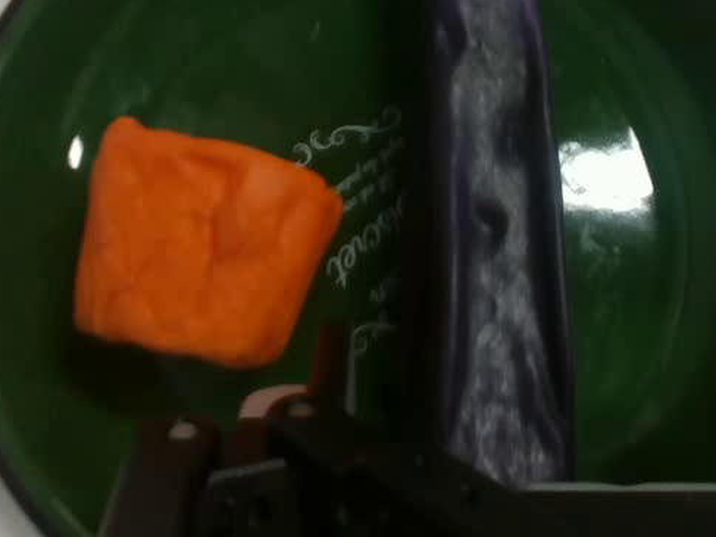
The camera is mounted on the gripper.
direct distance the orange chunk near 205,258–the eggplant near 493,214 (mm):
66
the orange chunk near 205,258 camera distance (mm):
190
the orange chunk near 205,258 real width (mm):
52
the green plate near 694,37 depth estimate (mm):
254
